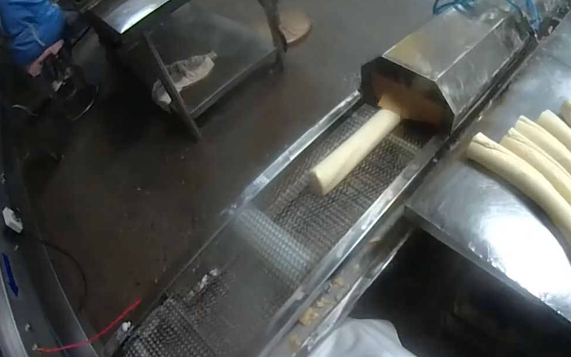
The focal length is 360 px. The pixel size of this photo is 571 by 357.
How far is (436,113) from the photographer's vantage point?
59.3cm

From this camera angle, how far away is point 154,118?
6.380 feet

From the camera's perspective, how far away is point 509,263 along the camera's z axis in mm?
758

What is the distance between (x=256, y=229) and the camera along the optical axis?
599 mm

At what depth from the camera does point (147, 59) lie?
2.067 m

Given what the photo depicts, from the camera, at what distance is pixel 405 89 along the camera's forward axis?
0.618m

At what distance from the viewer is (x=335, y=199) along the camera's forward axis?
1.974ft

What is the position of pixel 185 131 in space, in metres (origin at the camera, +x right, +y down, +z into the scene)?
(-0.556, -0.256, 1.902)

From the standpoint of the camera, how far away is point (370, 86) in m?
0.681

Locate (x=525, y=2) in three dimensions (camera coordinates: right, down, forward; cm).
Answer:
(55.5, -45.9, 66.5)

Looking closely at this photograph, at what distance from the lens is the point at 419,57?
23.00 inches

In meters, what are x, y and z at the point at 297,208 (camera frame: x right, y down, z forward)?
(0.020, 0.051, 0.607)
